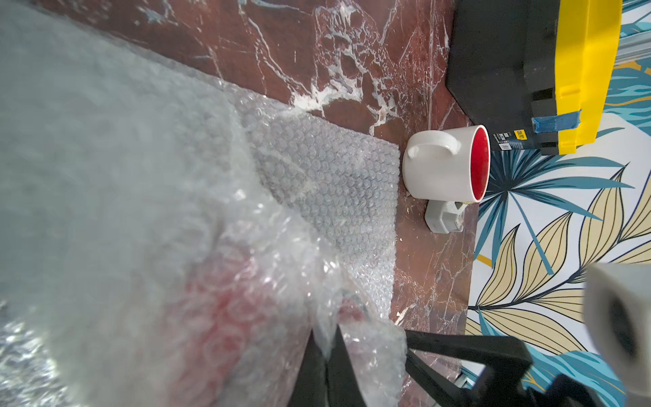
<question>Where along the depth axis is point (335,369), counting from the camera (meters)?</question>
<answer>0.068m</answer>
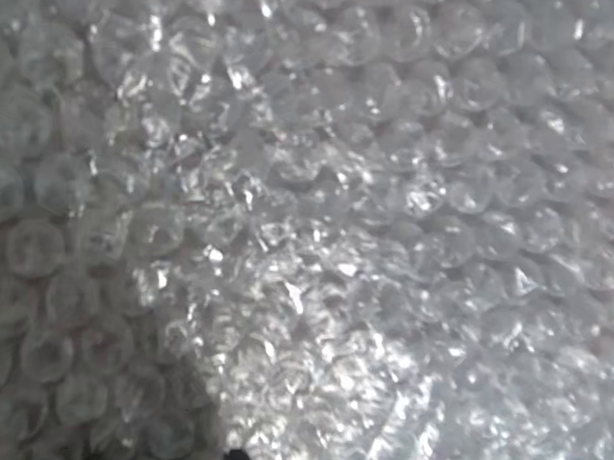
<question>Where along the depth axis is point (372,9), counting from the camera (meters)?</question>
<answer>0.096m</answer>
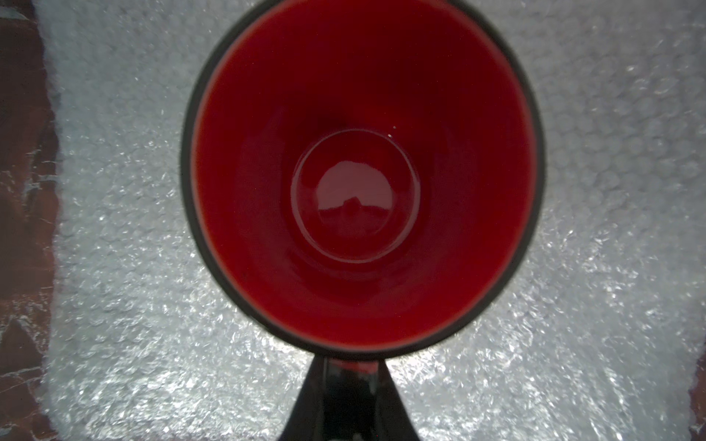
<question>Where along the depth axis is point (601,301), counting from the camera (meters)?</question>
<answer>0.154m</answer>
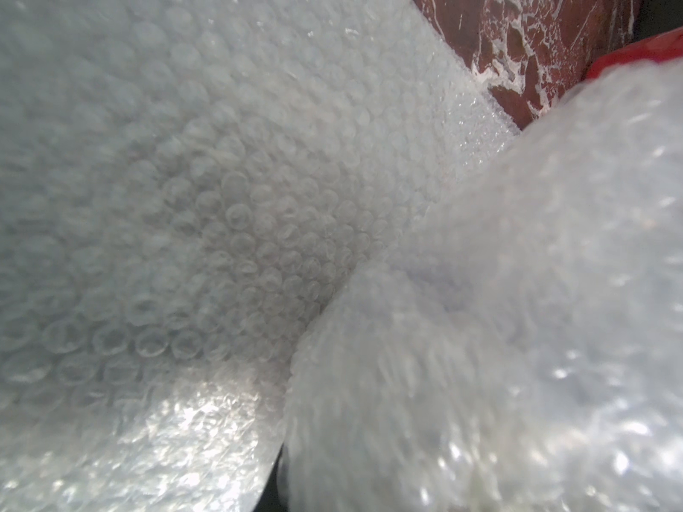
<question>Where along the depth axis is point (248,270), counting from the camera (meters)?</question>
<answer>0.115m</answer>
